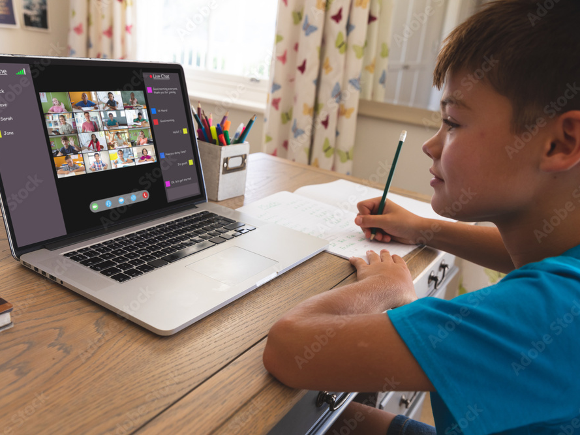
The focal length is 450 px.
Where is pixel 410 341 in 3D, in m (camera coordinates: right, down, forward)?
(0.12, 0.13, 0.46)

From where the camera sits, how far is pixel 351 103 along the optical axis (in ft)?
6.26

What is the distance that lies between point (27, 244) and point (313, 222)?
53 centimetres

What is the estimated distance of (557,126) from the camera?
20.0 inches

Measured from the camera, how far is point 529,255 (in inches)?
24.6

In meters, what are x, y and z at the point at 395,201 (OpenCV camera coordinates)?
(0.27, -0.04, 1.14)

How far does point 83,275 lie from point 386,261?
18.4 inches

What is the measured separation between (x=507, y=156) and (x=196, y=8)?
253 cm

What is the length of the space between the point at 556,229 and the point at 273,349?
38 centimetres

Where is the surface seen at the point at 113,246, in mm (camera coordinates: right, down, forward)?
(-271, 44, 677)

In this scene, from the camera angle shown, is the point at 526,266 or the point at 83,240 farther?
the point at 83,240

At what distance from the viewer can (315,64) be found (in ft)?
6.27

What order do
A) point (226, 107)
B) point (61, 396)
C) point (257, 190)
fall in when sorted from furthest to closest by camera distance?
point (226, 107) > point (257, 190) > point (61, 396)

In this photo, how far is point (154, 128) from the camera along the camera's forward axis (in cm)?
81

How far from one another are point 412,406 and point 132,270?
1.03 m

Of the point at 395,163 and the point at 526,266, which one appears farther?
the point at 395,163

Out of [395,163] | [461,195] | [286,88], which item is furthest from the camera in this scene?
[286,88]

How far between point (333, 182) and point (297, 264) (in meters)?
0.56

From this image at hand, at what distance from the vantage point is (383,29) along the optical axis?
1.87 meters

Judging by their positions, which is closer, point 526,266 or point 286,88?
point 526,266

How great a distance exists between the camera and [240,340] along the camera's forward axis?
0.53 meters

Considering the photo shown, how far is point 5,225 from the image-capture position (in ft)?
1.95

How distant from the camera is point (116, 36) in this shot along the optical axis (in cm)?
253
